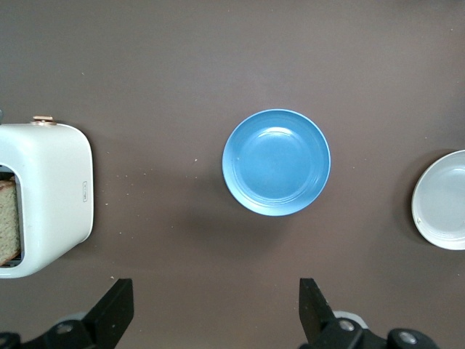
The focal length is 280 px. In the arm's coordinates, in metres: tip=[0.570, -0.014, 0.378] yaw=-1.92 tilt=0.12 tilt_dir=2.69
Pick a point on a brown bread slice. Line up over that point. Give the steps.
Brown bread slice: pixel (7, 222)
Going straight down, the gripper lands at: (231, 169)
Error right in the picture ≈ -0.306 m
Error up in the picture ≈ -0.039 m
Picture right, in the arm's axes = (cos(yaw), sin(yaw)) = (cos(-1.92), sin(-1.92)) = (-0.342, -0.940)
Picture up, in the arm's axes = (-sin(yaw), cos(yaw)) = (0.940, -0.342)
Move = error right × picture right + error up × picture up = -0.306 × (-0.342, -0.940) + (-0.039) × (0.940, -0.342) = (0.068, 0.301) m
Goal = tip + move = (0.570, -0.014) + (0.068, 0.301) = (0.638, 0.287) m
Distance to move = √(0.068² + 0.301²) = 0.309 m
Lined up before moving (within 0.02 m)? 0.309 ≥ 0.02, so no
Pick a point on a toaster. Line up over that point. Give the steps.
Toaster: pixel (54, 196)
Going straight down, the gripper lands at: (231, 169)
Error right in the picture ≈ -0.266 m
Error up in the picture ≈ -0.016 m
Picture right, in the arm's axes = (cos(yaw), sin(yaw)) = (cos(-1.92), sin(-1.92)) = (-0.342, -0.940)
Picture up, in the arm's axes = (-sin(yaw), cos(yaw)) = (0.940, -0.342)
Move = error right × picture right + error up × picture up = -0.266 × (-0.342, -0.940) + (-0.016) × (0.940, -0.342) = (0.076, 0.256) m
Goal = tip + move = (0.570, -0.014) + (0.076, 0.256) = (0.646, 0.242) m
Distance to move = √(0.076² + 0.256²) = 0.267 m
Lined up before moving (within 0.02 m)? 0.267 ≥ 0.02, so no
